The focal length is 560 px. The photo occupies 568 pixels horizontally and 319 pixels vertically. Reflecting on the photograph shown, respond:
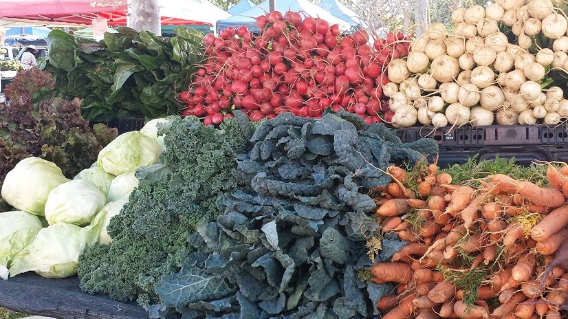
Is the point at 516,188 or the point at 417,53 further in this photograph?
the point at 417,53

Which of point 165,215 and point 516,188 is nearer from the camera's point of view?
point 516,188

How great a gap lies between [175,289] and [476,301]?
3.78 ft

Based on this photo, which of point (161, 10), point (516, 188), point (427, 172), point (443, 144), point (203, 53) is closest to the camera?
point (516, 188)

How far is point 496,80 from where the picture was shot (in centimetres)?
308

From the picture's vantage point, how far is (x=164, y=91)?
4151mm

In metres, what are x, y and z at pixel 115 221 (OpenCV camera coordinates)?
(-0.79, 0.29, 2.71)

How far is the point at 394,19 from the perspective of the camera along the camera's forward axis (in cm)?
379

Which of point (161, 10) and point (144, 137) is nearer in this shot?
point (144, 137)

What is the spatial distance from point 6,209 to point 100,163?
1.79ft

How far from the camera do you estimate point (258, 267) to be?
86.7 inches

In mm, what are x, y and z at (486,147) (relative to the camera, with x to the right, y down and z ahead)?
(1127, -67, 3047)

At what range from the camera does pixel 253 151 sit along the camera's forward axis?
2.46 meters

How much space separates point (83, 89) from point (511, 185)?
11.0 feet

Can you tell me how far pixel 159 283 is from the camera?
91.2 inches

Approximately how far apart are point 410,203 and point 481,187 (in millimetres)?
307

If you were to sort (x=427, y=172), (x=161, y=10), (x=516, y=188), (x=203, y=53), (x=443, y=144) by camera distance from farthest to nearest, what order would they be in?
(x=161, y=10) → (x=203, y=53) → (x=443, y=144) → (x=427, y=172) → (x=516, y=188)

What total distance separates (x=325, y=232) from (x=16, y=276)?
159 cm

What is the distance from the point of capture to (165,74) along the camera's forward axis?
4169 mm

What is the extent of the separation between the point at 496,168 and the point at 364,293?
749 mm

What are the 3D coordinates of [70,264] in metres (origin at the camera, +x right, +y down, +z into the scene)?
(-1.00, 0.49, 2.72)

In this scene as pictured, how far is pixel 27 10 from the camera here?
44.1 feet

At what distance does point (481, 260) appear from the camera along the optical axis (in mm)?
2043
